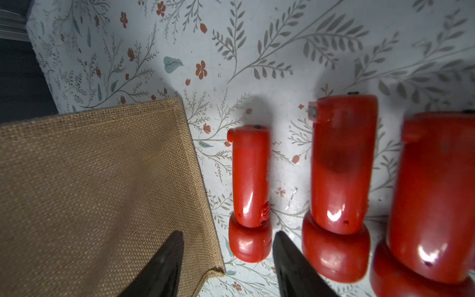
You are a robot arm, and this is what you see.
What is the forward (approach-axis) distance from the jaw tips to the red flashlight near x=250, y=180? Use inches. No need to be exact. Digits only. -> 2
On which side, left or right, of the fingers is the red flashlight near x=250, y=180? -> right
